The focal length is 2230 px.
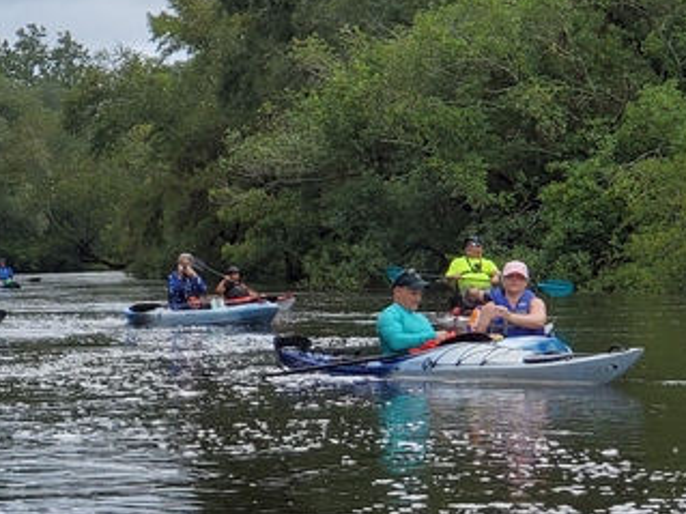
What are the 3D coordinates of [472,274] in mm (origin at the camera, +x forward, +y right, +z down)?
(28238, 1591, 217)

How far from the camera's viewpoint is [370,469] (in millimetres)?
14516

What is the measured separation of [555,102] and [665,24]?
3.61 metres

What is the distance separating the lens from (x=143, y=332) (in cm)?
3652

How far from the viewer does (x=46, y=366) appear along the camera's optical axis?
26.7m

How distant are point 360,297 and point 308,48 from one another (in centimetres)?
1400

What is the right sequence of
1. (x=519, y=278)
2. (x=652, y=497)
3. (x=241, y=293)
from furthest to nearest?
1. (x=241, y=293)
2. (x=519, y=278)
3. (x=652, y=497)

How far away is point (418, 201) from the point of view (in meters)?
65.4

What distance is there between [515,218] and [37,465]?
49.5 m

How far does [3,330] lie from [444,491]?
25.8 meters

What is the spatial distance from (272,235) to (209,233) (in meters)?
6.40

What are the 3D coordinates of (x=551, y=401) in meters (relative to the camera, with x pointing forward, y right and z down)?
(20.52, 1.87, 1.30)

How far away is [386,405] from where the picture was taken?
2019cm

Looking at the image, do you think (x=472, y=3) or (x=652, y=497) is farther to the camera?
(x=472, y=3)

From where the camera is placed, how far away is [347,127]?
65606mm

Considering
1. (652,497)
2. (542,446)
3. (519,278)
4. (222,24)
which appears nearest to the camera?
(652,497)

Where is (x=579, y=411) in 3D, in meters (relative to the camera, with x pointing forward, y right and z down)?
(19.13, 1.97, 1.30)

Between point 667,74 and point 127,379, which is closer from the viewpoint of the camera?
point 127,379

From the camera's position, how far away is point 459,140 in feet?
210

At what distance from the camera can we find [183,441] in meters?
16.5

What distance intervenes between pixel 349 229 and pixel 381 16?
24.0ft

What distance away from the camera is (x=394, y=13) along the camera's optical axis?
72417 mm

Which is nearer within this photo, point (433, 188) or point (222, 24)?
point (433, 188)
